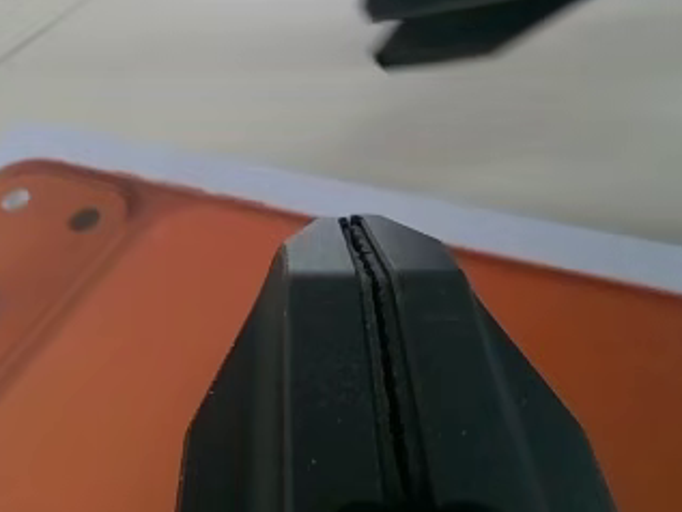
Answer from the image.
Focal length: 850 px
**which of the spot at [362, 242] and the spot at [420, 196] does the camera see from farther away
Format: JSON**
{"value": "spot at [420, 196]"}

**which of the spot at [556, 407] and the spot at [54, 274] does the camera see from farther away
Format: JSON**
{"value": "spot at [54, 274]"}

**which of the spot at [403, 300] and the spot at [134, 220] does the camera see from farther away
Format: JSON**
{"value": "spot at [134, 220]"}

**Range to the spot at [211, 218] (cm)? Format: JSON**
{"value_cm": 22.3}

